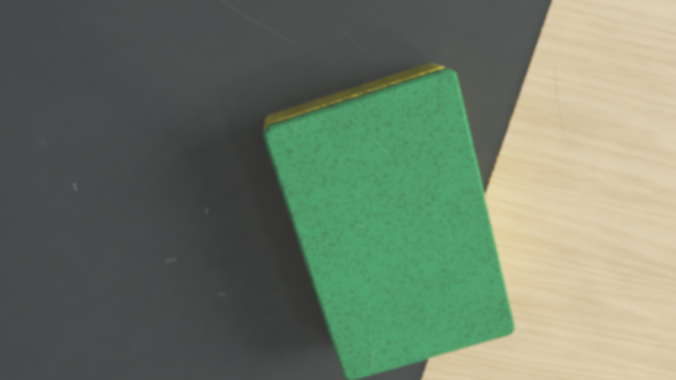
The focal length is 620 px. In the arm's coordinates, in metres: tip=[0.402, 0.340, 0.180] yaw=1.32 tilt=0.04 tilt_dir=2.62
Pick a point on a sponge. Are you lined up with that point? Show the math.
Sponge: pixel (392, 220)
Where the gripper would land: (272, 251)
Offset right in the image ~ 0.040 m
Offset up in the image ~ 0.023 m
Image right, in the arm's axes = (cos(yaw), sin(yaw)) = (cos(1.32), sin(1.32)) = (0.248, 0.969)
Image up, in the arm's axes = (-sin(yaw), cos(yaw)) = (-0.969, 0.248)
Move = offset right * image right + offset up * image up = 0.040 * (0.248, 0.969) + 0.023 * (-0.969, 0.248) = (-0.012, 0.044) m
New position = tip + move = (0.402, 0.340) + (-0.012, 0.044) = (0.390, 0.384) m
Distance to move = sqrt((-0.012)**2 + 0.044**2) = 0.046 m
Lined up (within 0.02 m)? 0.046 >= 0.02, so no
